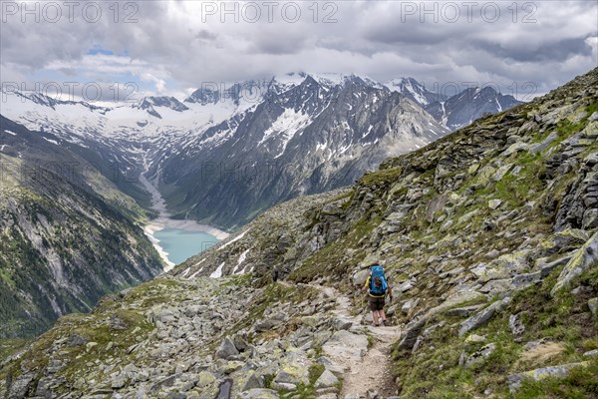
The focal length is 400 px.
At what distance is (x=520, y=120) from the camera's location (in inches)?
1555

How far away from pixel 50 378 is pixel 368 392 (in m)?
38.3

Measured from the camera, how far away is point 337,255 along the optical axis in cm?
4203

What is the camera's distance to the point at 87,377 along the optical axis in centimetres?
3734

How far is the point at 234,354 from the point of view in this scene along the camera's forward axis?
955 inches

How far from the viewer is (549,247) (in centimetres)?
1702

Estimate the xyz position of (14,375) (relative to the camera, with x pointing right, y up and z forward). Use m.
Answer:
(-29.92, -18.50, 42.53)

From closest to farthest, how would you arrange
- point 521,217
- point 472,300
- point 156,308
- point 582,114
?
point 472,300, point 521,217, point 582,114, point 156,308

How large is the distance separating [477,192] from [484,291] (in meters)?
15.9

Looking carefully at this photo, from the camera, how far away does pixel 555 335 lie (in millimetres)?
11359

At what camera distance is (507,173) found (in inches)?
1187

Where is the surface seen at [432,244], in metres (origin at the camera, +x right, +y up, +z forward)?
(9.42, -3.21, 28.64)

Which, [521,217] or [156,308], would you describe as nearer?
[521,217]

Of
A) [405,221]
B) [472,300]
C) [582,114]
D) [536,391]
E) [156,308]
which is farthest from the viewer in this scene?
[156,308]

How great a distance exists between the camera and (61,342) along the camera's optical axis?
44531 millimetres

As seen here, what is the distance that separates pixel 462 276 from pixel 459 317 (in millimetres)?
4973

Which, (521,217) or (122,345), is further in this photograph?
(122,345)

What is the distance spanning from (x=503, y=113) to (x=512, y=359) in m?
40.5

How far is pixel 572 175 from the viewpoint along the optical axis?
72.6 ft

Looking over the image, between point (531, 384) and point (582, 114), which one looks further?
point (582, 114)

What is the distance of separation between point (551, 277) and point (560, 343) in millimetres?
3393

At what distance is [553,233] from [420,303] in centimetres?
711

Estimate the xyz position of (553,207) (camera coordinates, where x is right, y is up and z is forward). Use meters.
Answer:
(13.26, -0.44, 21.06)
